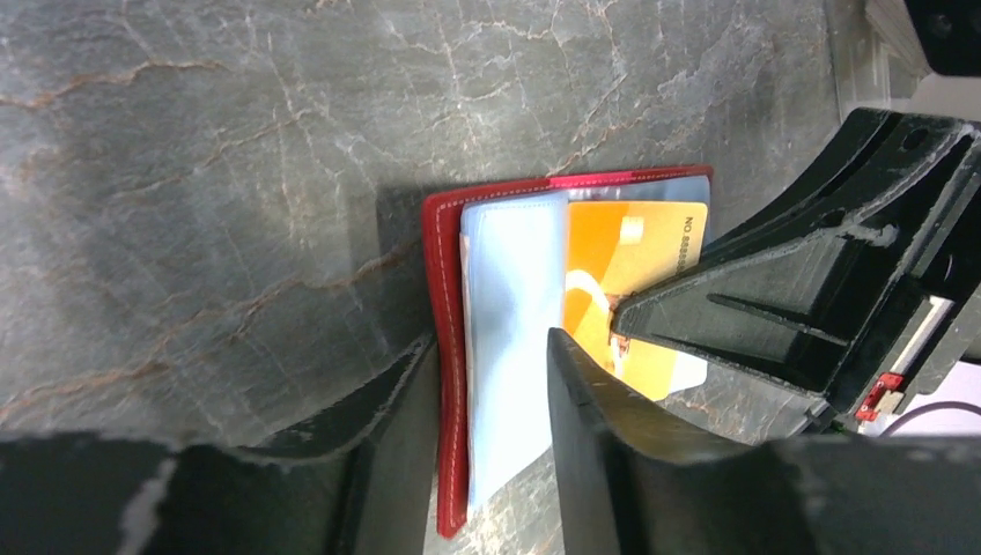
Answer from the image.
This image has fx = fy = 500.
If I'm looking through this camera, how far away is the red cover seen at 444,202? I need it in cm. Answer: 13.3 cm.
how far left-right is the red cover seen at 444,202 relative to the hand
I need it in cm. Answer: 1.2 cm left.
